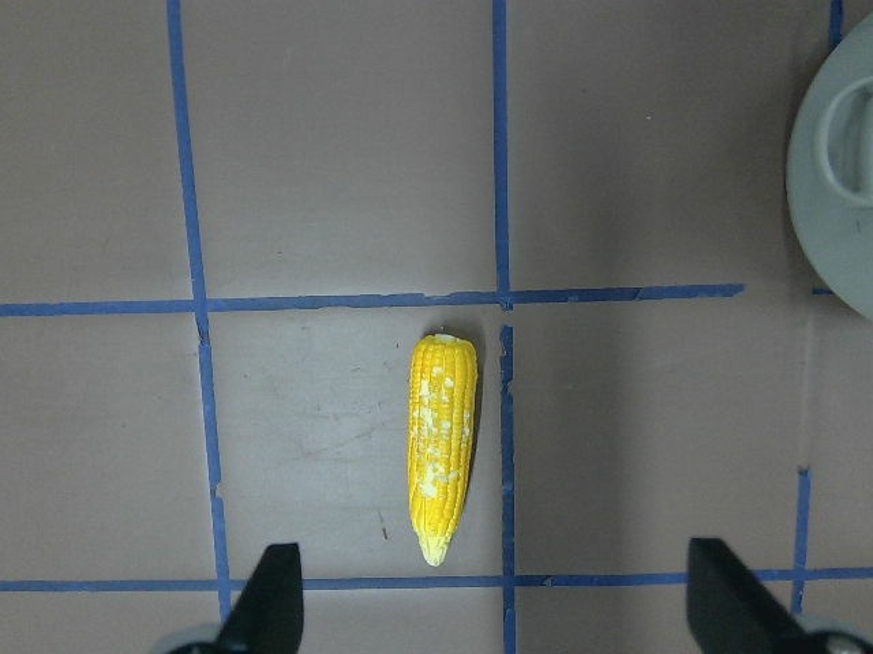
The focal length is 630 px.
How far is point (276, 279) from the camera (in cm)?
48.4
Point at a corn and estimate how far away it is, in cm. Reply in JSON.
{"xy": [444, 450], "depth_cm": 45.1}
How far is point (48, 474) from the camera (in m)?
0.512
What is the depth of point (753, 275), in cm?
47.7
